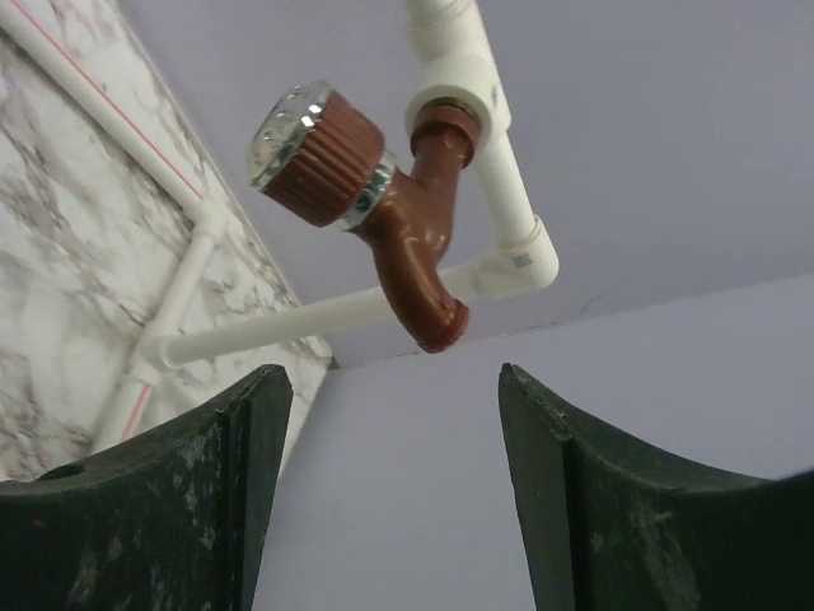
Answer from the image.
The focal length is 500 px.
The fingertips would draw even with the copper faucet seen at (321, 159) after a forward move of 4 centimetres.
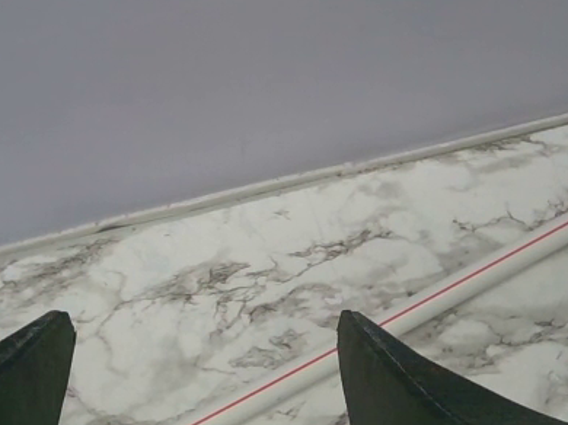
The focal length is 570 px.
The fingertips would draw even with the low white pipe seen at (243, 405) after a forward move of 13 centimetres.
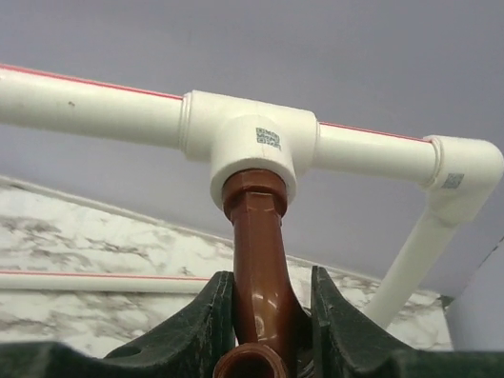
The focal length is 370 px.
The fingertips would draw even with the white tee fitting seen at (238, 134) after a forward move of 5 centimetres.
